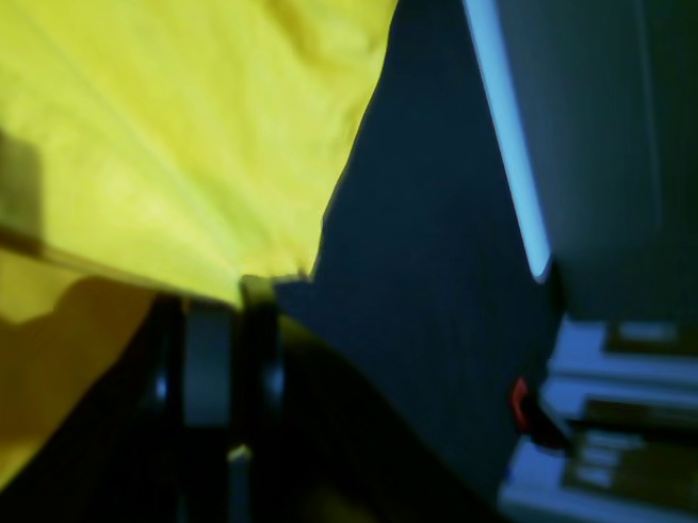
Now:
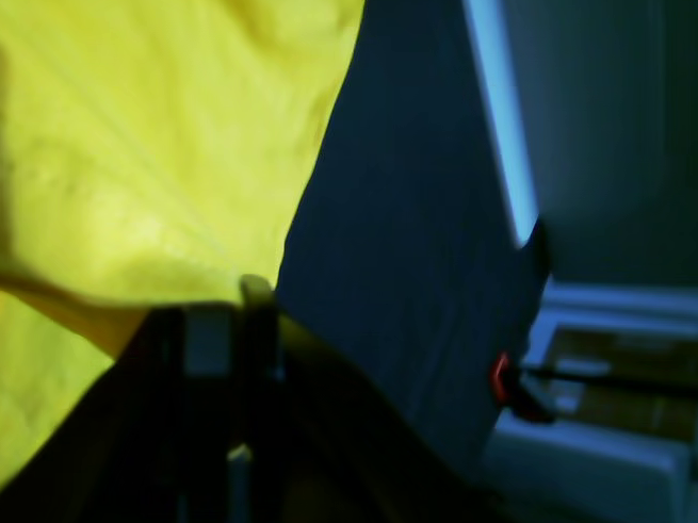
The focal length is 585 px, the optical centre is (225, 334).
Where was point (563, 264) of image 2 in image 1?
[578, 303]
